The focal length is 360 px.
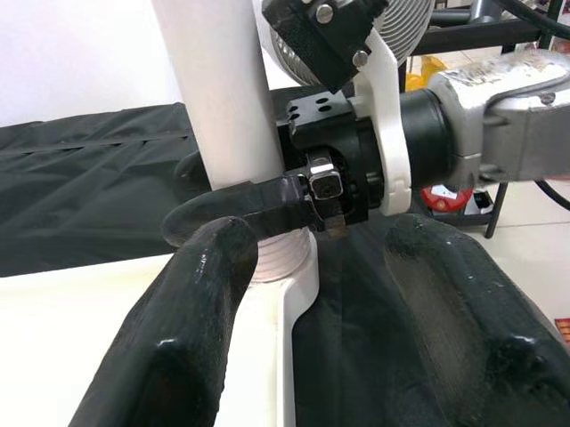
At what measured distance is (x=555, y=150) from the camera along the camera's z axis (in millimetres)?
148

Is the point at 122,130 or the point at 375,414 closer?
the point at 375,414

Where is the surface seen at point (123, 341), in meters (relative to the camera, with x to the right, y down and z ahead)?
(-0.028, 0.021, 0.060)

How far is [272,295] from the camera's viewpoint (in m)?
0.19

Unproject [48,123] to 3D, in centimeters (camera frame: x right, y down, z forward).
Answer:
(-33.5, -12.6, 50.0)

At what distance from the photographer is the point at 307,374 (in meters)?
0.18

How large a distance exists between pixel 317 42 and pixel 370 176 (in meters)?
0.06

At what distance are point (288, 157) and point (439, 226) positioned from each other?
11.3 centimetres

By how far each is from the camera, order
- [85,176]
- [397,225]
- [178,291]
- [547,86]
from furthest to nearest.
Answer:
[85,176] → [547,86] → [397,225] → [178,291]

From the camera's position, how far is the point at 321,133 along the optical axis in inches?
5.90

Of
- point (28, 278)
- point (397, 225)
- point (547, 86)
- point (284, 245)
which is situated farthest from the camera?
point (28, 278)

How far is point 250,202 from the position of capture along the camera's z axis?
0.15 m

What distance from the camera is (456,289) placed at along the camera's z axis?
0.211ft

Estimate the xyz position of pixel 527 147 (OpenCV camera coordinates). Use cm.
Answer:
(9.8, -2.7, 14.7)

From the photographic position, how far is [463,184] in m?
0.16

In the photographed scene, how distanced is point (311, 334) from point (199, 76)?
0.14m

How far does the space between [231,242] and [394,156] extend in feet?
0.29

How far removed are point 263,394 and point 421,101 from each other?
14.1 cm

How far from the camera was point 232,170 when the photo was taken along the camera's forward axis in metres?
0.16

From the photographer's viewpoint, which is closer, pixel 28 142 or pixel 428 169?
pixel 428 169

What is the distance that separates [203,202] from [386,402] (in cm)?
11.9

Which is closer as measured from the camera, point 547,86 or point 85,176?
point 547,86

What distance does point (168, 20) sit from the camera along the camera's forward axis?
0.13 m
